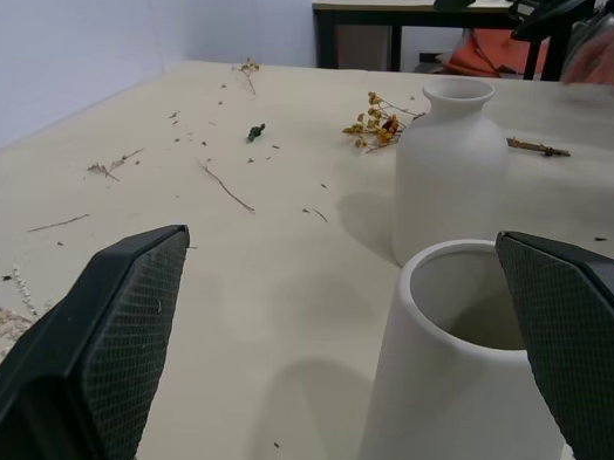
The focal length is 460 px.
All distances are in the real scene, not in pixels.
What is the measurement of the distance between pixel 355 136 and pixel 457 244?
1.324 ft

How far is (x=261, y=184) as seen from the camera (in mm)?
470

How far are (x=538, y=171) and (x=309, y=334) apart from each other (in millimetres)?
305

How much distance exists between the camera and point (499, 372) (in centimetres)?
12.7

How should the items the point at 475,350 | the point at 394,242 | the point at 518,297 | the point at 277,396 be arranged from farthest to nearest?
the point at 394,242 → the point at 277,396 → the point at 475,350 → the point at 518,297

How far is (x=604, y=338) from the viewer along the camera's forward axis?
6.8 cm

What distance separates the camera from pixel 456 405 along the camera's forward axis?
0.14 meters

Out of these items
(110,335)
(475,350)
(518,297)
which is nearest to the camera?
(110,335)

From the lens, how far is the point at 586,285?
0.07 meters

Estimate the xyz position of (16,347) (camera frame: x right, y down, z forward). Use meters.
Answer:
(-0.039, 0.016, 0.063)

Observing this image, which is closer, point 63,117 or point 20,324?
point 20,324

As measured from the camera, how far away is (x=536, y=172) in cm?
45.4

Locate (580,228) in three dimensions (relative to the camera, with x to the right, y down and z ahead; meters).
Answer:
(0.225, -0.001, 0.375)

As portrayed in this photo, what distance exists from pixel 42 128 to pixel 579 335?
2.383 ft

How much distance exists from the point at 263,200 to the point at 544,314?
1.219 feet

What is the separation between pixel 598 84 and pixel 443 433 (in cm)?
73.9

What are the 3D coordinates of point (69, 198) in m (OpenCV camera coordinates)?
(-0.246, -0.033, 0.479)

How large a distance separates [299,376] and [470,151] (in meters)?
0.17

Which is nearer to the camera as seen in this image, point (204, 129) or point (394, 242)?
point (394, 242)

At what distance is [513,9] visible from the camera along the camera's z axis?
390 mm

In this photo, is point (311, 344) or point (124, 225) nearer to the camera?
point (311, 344)

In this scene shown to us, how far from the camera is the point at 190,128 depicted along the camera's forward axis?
2.008 ft

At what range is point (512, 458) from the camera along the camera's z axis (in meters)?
0.14
